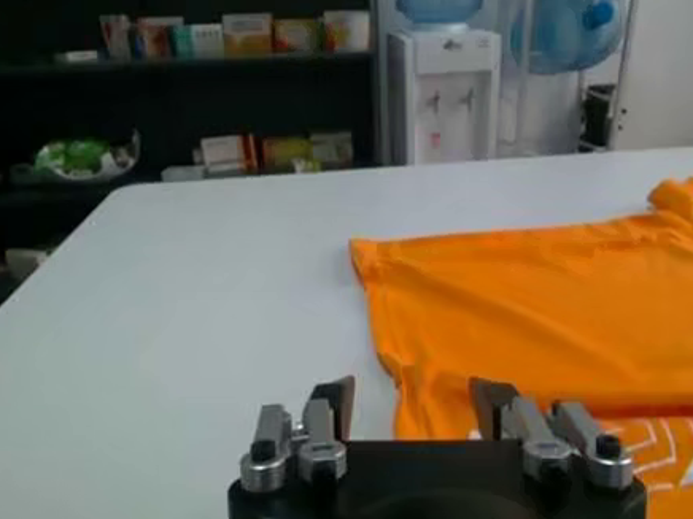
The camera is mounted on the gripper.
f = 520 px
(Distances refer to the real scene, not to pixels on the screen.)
Between point (275, 94) and point (204, 0), the distance is 36 cm.
Seen from the camera, point (204, 0) lies at a depth of 177 cm.
Out of point (642, 383) and point (161, 296), closest to the camera is point (642, 383).
The range from the camera to point (609, 103) is 183 cm.
The picture puts point (199, 459) at a depth of 29 cm.
